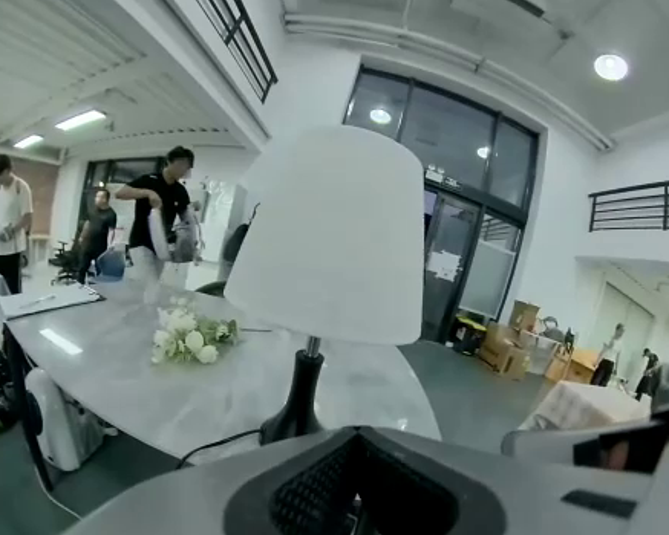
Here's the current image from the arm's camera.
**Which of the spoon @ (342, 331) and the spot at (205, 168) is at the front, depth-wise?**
No spoon in view.

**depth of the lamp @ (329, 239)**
~0.6ft.

